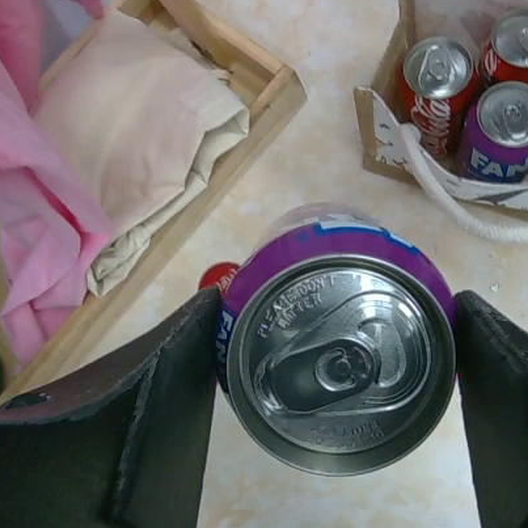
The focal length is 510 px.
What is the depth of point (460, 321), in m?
0.13
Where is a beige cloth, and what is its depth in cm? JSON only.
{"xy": [143, 119], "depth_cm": 48.4}
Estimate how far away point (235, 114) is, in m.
0.44
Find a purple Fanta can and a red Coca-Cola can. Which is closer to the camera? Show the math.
Purple Fanta can: at (336, 342), depth ≈ 11.6 cm
Red Coca-Cola can: at (440, 83), depth ≈ 40.0 cm
Compare the depths: 11.6 < 40.0
Closer: purple Fanta can
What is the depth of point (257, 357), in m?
0.12
